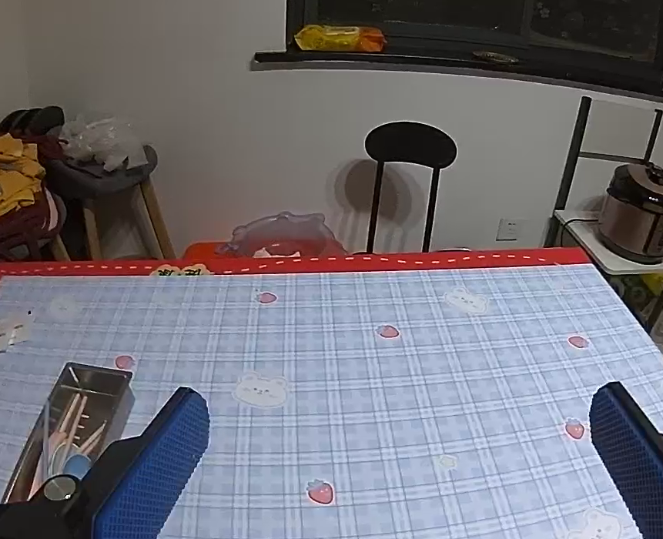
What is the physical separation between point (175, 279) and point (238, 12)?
846mm

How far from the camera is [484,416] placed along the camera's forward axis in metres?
0.504

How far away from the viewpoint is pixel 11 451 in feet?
1.433

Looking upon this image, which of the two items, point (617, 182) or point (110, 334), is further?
point (617, 182)

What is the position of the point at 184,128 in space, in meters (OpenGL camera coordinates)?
(-0.450, 0.415, -1.335)

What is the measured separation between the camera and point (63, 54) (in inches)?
45.68

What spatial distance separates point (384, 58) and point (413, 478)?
1133 mm

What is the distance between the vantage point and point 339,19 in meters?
1.277

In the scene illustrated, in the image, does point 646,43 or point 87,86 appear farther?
point 646,43

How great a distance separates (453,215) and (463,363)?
3.537 feet

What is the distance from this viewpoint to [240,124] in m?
1.345

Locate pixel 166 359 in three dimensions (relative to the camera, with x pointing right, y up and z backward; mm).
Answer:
(-212, -115, -574)

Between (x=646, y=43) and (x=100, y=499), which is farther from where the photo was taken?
(x=646, y=43)

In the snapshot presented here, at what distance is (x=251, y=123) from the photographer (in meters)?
1.347

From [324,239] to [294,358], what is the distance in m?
0.910

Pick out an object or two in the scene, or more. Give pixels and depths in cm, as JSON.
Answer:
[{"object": "tray", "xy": [92, 396], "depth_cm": 51.9}, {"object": "rice cooker", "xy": [642, 206], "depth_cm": 117.2}]

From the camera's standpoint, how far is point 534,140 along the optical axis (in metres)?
1.416

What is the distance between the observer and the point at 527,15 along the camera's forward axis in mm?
1286
